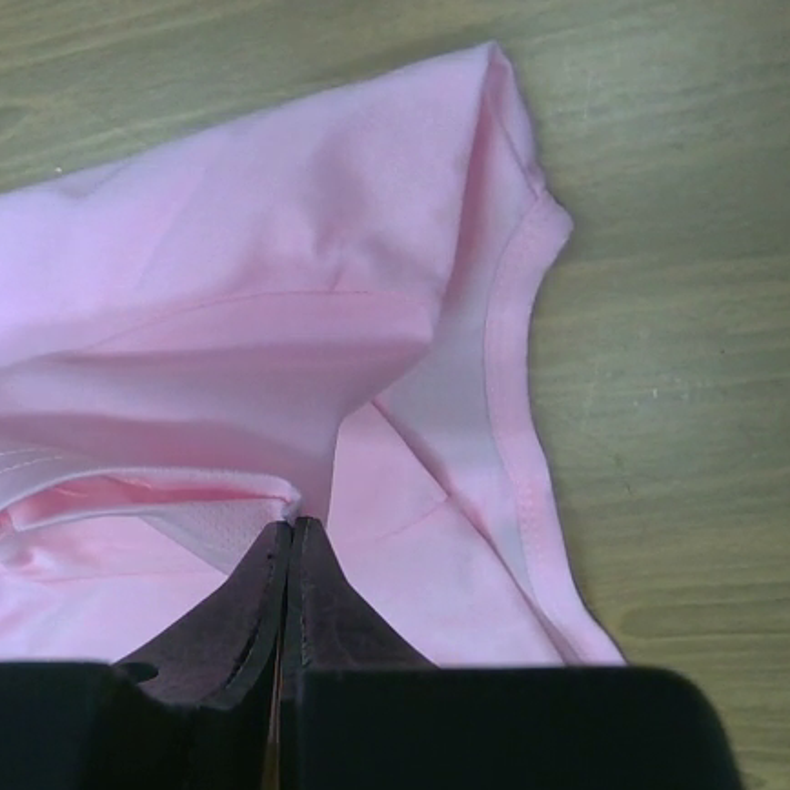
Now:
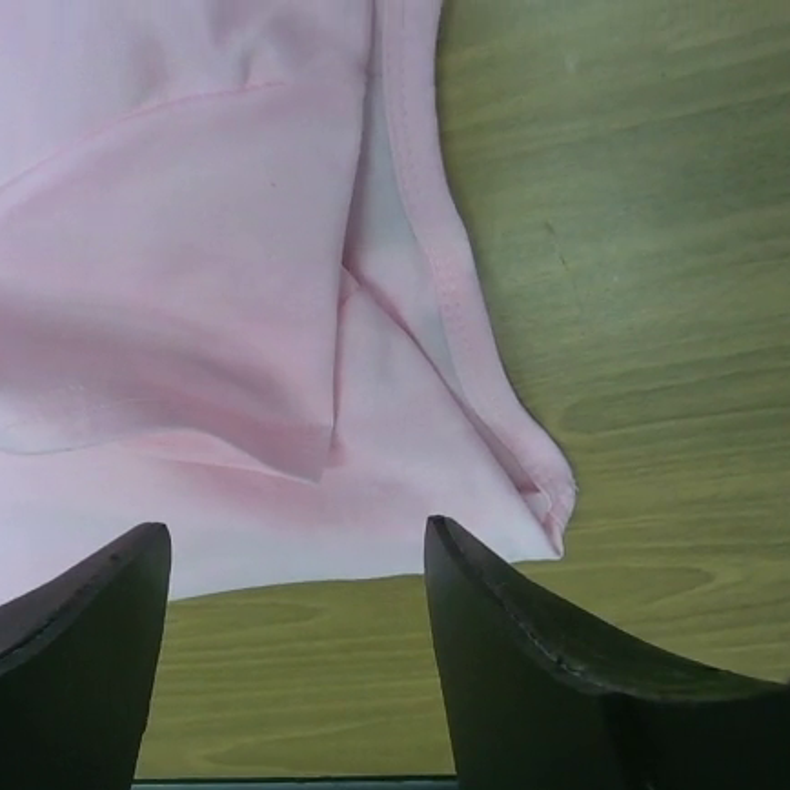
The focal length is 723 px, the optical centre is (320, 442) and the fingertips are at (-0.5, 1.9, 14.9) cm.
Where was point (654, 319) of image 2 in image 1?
[710, 546]
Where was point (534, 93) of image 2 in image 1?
[610, 355]
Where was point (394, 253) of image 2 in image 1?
[480, 472]
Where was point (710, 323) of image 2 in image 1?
[762, 553]
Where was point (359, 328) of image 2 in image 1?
[442, 533]
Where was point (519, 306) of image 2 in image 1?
[588, 523]
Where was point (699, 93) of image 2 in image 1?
[754, 368]
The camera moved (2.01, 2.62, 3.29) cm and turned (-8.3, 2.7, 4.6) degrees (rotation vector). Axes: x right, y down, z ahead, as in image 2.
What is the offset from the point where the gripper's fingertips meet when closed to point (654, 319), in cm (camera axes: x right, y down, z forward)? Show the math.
In image 1: (710, 546)
Lens distortion: small
Corrected for the turn = (710, 546) rotated by (8.3, -2.7, -4.6) degrees = (667, 410)
Disparity in y = 410 - 319 = 91 px
Pixels from centre = 410 - 442 = -32 px
Depth = (focal length × move down - pixels from centre × move ahead) / disparity = (723 × 2.62 - (-32) × 3.29) / 91 = (1894.26 - (-105.28)) / 91 = 1999.54 / 91 = 22.0 cm
Right of the camera = (x - centre x) × depth / focal length = (654 - 320) × 22.0 / 723 = 10.2 cm
Down from the camera = (y - centre y) × depth / focal length = (319 - 442) × 22.0 / 723 = -3.7 cm
From the fingertips = (right, down, depth) - fingertips = (10.2, -3.7, 22.0) - (-0.5, 1.9, 14.9) = (10.7, -5.6, 7.1) cm
Between the fingers? no
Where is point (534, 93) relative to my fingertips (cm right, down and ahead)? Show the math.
In image 1: (610, 355)
Lens distortion: small
Corrected for the turn = (610, 355) rotated by (8.3, -2.7, -4.6) degrees = (567, 226)
Disparity in y = 226 - 93 = 133 px
Pixels from centre = 226 - 442 = -216 px
Depth = (focal length × move down - pixels from centre × move ahead) / disparity = (723 × 2.62 - (-216) × 3.29) / 133 = (1894.26 - (-710.64)) / 133 = 2604.9 / 133 = 19.6 cm
Right of the camera = (x - centre x) × depth / focal length = (534 - 320) × 19.6 / 723 = 5.8 cm
Down from the camera = (y - centre y) × depth / focal length = (93 - 442) × 19.6 / 723 = -9.5 cm
From the fingertips = (right, down, depth) - fingertips = (5.8, -9.5, 19.6) - (-0.5, 1.9, 14.9) = (6.3, -11.4, 4.7) cm
Between the fingers? no
